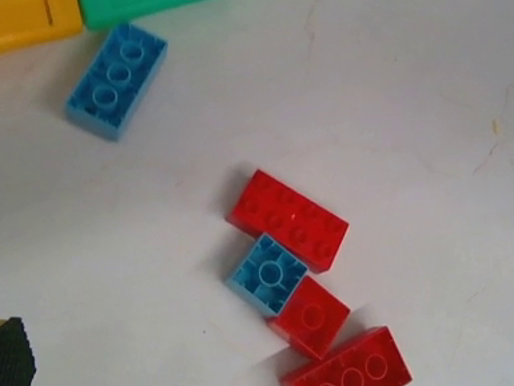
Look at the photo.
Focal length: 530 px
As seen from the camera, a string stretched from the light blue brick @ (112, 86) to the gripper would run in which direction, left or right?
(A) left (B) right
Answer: B
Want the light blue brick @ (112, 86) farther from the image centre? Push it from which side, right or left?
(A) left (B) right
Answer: B
